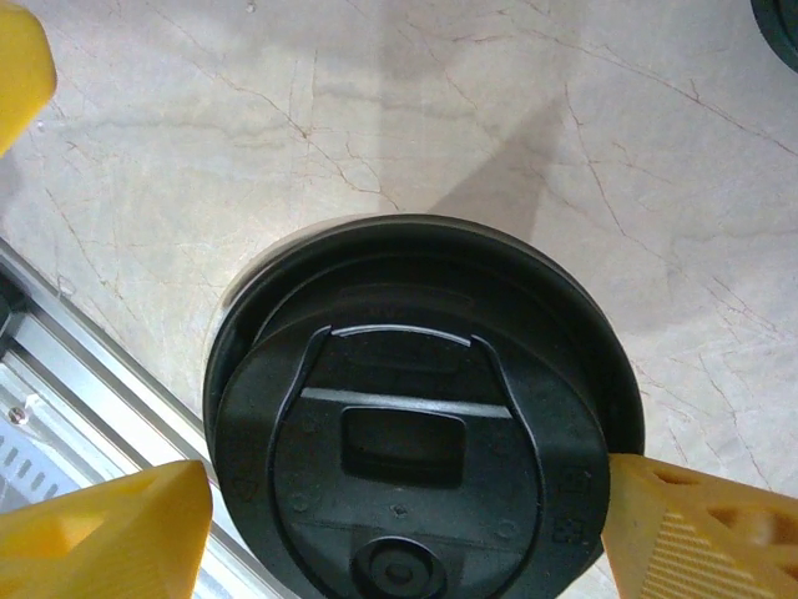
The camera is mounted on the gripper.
(1) Does the hand have to go higher or lower in its camera image to point at the black lid at (422, 396)? Tell me briefly.
Solution: Up, as the camera sees it.
